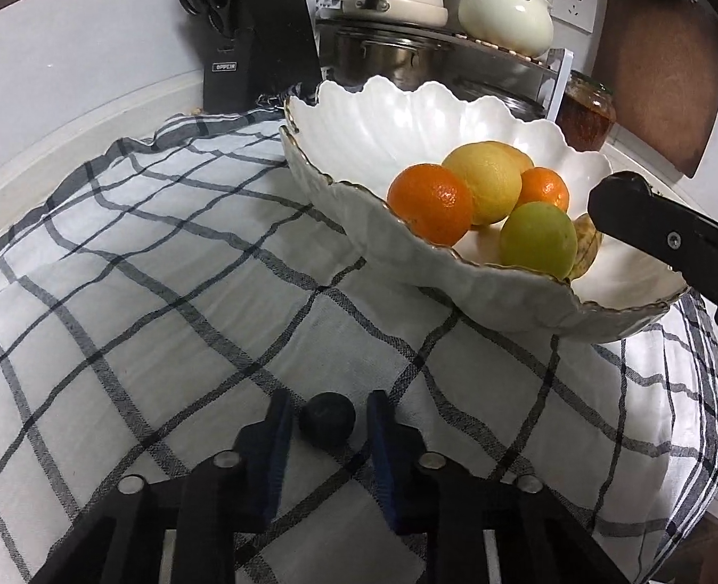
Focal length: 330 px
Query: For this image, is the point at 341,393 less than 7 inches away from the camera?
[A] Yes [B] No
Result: [A]
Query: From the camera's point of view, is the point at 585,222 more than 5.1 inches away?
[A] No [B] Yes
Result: [B]
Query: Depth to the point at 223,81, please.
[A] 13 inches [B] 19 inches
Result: [A]
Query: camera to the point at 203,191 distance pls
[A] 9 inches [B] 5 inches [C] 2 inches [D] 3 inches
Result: [A]
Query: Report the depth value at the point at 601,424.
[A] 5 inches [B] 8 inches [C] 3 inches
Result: [A]
